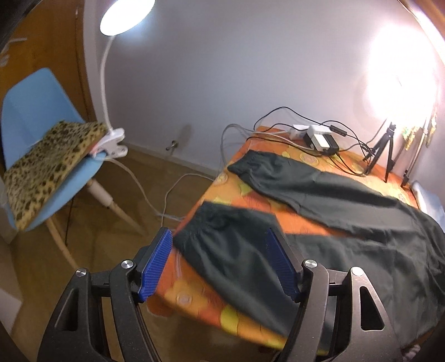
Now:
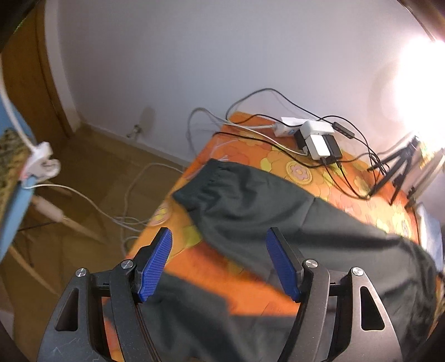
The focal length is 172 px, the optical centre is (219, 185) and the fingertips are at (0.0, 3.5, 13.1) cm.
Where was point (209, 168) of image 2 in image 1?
[249, 154]
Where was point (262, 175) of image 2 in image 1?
[284, 158]
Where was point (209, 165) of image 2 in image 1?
[249, 153]
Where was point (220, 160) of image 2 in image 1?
[255, 151]
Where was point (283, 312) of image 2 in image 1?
[312, 232]
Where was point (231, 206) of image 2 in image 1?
[268, 172]
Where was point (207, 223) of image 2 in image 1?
[254, 179]
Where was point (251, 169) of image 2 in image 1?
[277, 154]
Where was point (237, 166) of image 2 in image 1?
[267, 153]
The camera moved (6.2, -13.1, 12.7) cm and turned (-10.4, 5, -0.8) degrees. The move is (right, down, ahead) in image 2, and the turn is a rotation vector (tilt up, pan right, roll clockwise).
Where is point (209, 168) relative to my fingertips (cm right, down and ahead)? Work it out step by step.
Same point in image 1: (249, 154)
Lens distortion: small
Corrected for the turn = (249, 154) rotated by (10.4, -5, 0.8) degrees = (235, 121)
Disparity in y = 121 - 168 = -47 px
Pixels from centre = 121 - 185 = -64 px
Depth = (focal length × move down - pixels from centre × move ahead) / disparity = (172 × (-13.1) - (-64) × 12.7) / (-47) = (-2253.2 - (-812.8)) / (-47) = -1440.4 / (-47) = 30.6 cm
Right of the camera ≈ -2.0 cm
Down from the camera ≈ -2.9 cm
From the fingertips = (right, down, depth) - fingertips = (-2.0, -2.9, 30.6) - (0.0, 3.5, 13.1) = (-2.0, -6.4, 17.5) cm
Would closing now pinch that exact spot? no
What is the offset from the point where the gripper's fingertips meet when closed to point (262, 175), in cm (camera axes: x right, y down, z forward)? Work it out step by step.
Same point in image 1: (284, 158)
Lens distortion: small
Corrected for the turn = (284, 158) rotated by (10.4, -5, 0.8) degrees = (270, 127)
Disparity in y = 127 - 175 = -48 px
Pixels from centre = 127 - 185 = -58 px
Depth = (focal length × move down - pixels from centre × move ahead) / disparity = (172 × (-13.1) - (-58) × 12.7) / (-48) = (-2253.2 - (-736.6)) / (-48) = -1516.6 / (-48) = 31.6 cm
Right of the camera ≈ 8.1 cm
Down from the camera ≈ -1.8 cm
From the fingertips = (right, down, depth) - fingertips = (8.1, -1.8, 31.6) - (0.0, 3.5, 13.1) = (8.1, -5.3, 18.5) cm
Would closing now pinch that exact spot? no
